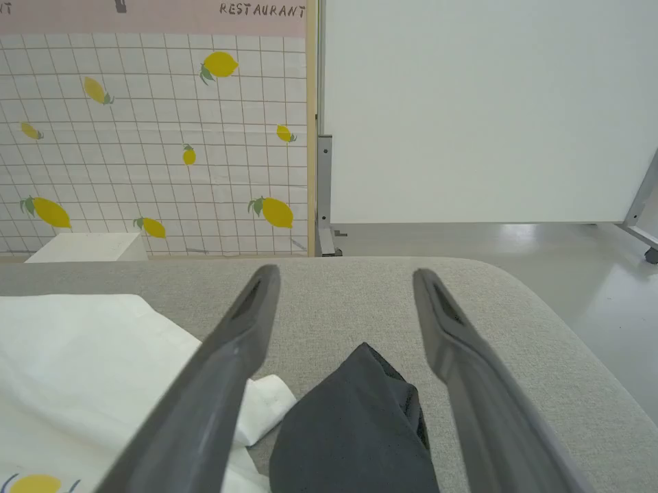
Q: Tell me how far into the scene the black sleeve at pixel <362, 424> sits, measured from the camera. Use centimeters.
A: 23.3 centimeters.
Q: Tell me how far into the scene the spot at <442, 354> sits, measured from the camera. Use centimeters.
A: 8.3 centimeters.
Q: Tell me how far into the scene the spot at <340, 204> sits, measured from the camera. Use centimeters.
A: 115.0 centimeters.
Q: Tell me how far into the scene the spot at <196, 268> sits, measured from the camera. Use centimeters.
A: 42.1 centimeters.
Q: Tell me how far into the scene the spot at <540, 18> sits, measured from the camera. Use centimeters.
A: 89.1 centimeters.
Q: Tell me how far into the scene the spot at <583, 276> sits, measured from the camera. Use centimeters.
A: 111.7 centimeters.
